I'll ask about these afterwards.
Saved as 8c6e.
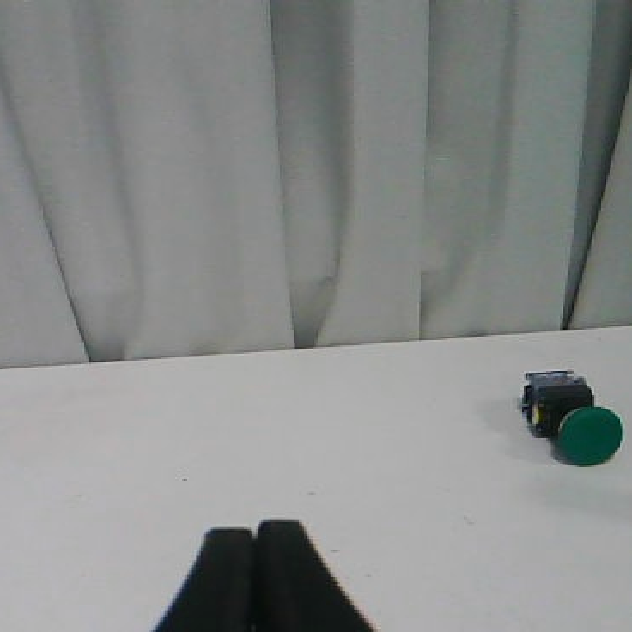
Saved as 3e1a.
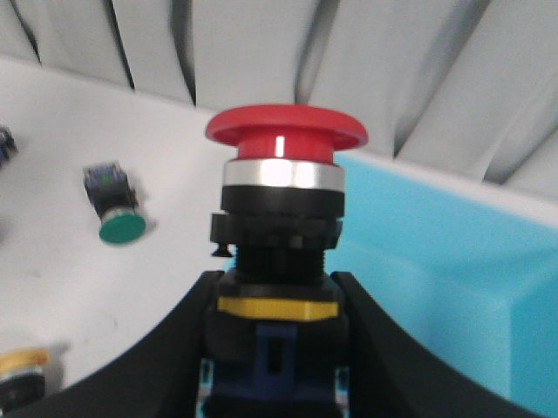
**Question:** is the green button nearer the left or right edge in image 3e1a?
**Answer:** left

